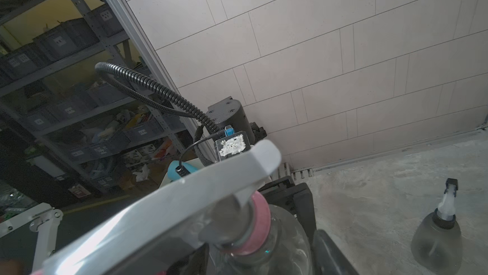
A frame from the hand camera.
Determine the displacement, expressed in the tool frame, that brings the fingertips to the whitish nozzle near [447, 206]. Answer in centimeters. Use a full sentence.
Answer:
Measured from the fingertips in the gripper's own frame, the whitish nozzle near [447, 206] lies 35.1 centimeters right, 18.9 centimeters down and 19.9 centimeters forward.
